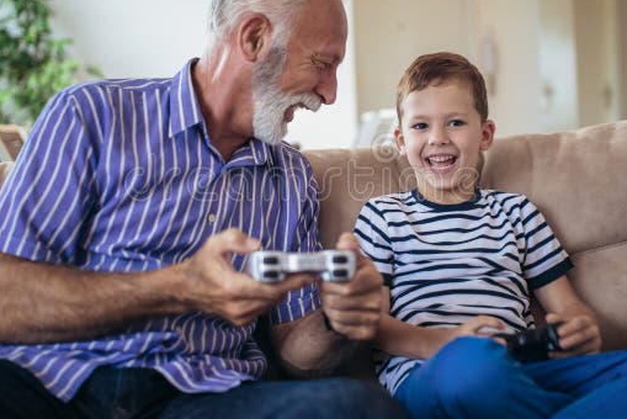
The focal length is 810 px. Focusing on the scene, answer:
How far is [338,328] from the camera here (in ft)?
4.04

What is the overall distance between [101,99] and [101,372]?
44 centimetres

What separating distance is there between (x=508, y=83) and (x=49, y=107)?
18.7ft

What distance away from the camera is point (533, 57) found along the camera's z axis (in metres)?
6.48

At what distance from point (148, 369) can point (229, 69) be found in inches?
21.8

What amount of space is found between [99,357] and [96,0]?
15.2 ft

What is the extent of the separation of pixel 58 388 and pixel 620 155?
3.89ft

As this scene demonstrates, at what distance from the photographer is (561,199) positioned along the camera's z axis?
1.67 metres

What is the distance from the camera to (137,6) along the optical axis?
5399 mm

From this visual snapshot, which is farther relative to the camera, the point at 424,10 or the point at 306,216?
the point at 424,10

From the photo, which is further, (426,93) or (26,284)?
(426,93)

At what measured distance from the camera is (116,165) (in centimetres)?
129

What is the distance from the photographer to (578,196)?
5.48 ft

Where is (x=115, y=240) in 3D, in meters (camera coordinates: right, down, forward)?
(-0.31, 0.05, 1.28)

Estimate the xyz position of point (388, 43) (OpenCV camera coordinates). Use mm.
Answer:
(611, -1348, 6541)

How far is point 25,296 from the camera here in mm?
1151

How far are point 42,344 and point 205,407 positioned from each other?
10.5 inches

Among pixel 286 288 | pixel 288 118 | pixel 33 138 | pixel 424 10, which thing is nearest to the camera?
pixel 286 288

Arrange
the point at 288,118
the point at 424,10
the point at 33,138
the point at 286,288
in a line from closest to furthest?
the point at 286,288
the point at 33,138
the point at 288,118
the point at 424,10

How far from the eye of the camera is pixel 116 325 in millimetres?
1157

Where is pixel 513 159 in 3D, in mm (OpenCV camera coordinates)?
(424, -106, 1724)

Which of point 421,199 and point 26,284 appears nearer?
point 26,284

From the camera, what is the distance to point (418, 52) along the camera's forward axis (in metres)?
6.57
